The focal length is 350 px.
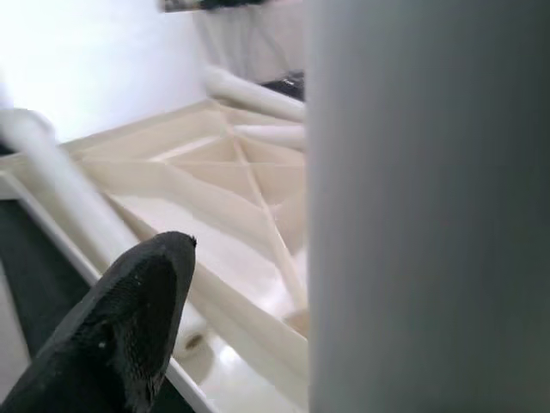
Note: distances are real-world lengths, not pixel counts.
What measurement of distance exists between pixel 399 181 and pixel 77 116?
486 mm

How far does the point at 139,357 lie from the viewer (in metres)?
0.06

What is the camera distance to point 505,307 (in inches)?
2.49

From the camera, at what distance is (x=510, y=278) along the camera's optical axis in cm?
6.2

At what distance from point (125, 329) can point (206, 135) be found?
347 millimetres

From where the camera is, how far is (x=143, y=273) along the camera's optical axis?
0.07 m

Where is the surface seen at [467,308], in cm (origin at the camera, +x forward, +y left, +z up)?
(6.6, -3.6, -2.0)

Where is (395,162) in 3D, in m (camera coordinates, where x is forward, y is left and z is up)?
(0.071, -0.025, 0.008)

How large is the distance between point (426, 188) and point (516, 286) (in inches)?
0.90

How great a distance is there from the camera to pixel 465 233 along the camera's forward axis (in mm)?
63

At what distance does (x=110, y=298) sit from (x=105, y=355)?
0.01m

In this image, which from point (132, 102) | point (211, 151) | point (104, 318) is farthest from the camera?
point (132, 102)

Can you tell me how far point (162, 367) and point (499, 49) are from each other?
0.09m

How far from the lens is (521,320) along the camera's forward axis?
6.3 cm

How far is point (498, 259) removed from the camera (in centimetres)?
6.1

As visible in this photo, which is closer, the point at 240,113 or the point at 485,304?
the point at 485,304

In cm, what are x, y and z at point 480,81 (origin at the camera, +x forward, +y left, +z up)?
(5.7, -3.4, 2.0)

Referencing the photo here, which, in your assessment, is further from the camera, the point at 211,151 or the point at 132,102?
the point at 132,102

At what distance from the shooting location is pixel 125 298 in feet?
0.22

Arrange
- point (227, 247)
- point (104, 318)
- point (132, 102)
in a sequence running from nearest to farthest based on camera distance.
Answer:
point (104, 318) → point (227, 247) → point (132, 102)

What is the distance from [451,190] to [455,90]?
17 mm

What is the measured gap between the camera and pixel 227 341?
17.3 cm

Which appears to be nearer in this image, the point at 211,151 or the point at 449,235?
the point at 449,235
